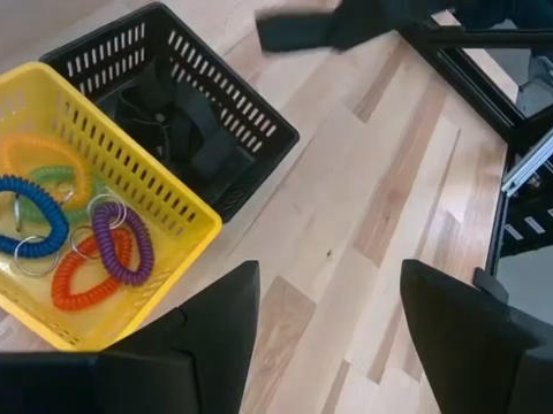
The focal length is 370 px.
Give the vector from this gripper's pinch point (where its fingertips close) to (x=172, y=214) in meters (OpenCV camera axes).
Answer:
(-0.091, -0.015, 0.161)

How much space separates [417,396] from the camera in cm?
34.2

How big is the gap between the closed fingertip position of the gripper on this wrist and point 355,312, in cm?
25.6

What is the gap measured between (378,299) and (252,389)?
0.497ft

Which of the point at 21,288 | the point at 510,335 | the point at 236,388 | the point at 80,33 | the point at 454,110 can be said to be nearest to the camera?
the point at 510,335

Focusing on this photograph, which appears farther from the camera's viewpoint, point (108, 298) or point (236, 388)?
point (108, 298)

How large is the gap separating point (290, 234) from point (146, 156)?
15.0 cm

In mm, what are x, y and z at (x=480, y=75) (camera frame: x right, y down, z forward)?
(343, -221, 603)

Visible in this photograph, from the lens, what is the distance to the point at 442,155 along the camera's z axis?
0.505 meters

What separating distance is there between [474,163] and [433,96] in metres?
0.119

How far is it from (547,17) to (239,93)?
2.078 metres

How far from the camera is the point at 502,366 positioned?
0.060m

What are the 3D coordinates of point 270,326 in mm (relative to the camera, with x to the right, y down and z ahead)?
(-5, 97, 304)

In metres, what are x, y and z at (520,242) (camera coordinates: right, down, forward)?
(0.485, 0.070, 0.708)

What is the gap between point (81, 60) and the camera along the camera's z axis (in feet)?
0.878

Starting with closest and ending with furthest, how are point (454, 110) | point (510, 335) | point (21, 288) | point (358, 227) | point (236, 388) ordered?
point (510, 335), point (236, 388), point (21, 288), point (358, 227), point (454, 110)

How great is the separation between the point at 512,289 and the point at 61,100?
2.018 meters

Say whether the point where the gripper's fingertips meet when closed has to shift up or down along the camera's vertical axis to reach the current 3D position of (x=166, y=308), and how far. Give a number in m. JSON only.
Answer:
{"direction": "down", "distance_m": 0.054}

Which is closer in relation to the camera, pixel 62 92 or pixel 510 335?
pixel 510 335

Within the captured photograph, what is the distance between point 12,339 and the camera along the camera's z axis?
23.0 centimetres

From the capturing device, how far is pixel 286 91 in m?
0.410

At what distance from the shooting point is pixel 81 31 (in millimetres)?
324

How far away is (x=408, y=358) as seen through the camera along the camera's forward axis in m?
0.353

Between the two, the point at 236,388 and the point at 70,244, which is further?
the point at 70,244

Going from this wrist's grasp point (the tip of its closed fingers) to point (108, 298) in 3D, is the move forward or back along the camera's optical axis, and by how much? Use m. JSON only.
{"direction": "forward", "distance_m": 0.143}

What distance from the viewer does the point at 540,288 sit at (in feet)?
6.054

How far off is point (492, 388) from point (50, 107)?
11.15 inches
